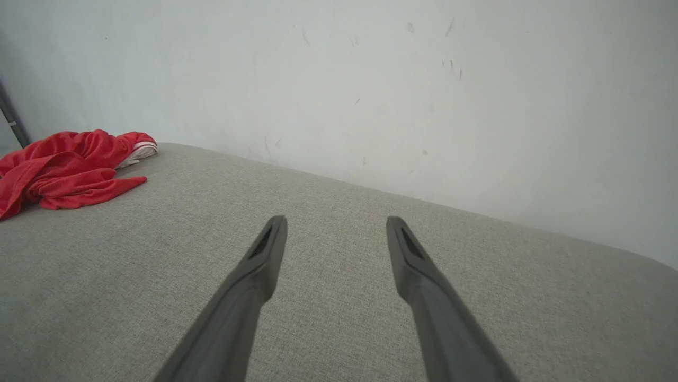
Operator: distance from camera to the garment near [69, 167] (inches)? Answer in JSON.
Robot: {"result_in": 14.7}
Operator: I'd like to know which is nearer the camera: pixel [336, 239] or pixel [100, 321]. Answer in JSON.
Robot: {"result": "pixel [100, 321]"}
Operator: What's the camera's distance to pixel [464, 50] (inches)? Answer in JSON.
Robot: {"result_in": 16.4}
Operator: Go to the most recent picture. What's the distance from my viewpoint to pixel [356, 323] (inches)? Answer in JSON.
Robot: {"result_in": 9.2}
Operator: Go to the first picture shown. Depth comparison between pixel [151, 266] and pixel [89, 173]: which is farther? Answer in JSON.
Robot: {"result": "pixel [89, 173]"}
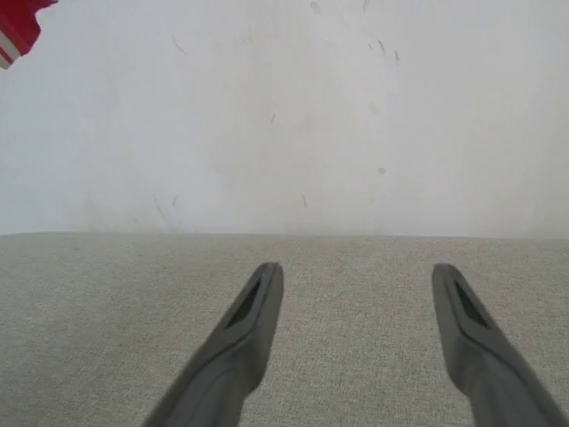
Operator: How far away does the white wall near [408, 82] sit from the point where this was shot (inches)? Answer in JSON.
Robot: {"result_in": 19.0}
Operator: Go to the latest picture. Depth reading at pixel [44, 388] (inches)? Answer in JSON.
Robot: {"result_in": 11.7}
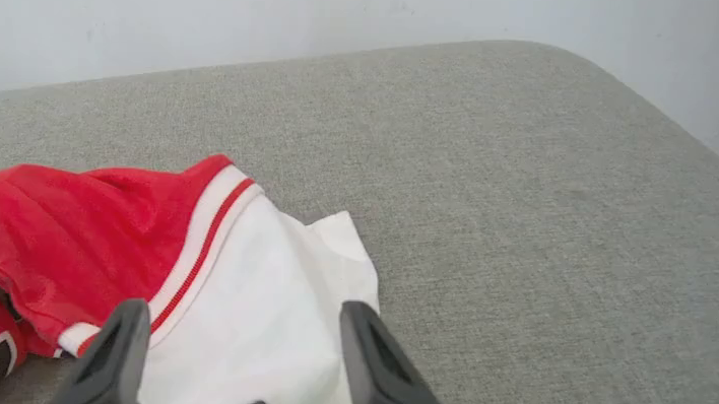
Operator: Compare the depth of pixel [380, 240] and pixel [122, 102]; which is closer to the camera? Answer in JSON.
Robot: {"result": "pixel [380, 240]"}
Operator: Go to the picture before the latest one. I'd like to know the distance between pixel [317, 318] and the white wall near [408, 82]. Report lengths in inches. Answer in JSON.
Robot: {"result_in": 12.9}
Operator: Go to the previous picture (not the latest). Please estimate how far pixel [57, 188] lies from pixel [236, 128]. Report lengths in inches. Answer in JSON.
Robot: {"result_in": 15.1}
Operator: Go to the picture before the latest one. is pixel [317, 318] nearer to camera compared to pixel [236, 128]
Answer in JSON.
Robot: {"result": true}
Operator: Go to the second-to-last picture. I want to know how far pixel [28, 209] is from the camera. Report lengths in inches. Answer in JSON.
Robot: {"result_in": 32.5}
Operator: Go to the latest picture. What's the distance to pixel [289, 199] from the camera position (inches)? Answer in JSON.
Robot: {"result_in": 10.7}
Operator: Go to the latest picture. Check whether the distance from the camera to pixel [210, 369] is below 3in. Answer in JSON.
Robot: {"result": false}
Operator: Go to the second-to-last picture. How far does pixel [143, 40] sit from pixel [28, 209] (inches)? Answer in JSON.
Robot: {"result_in": 17.2}
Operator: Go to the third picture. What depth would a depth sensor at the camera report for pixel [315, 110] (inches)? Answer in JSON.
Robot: {"result_in": 13.9}
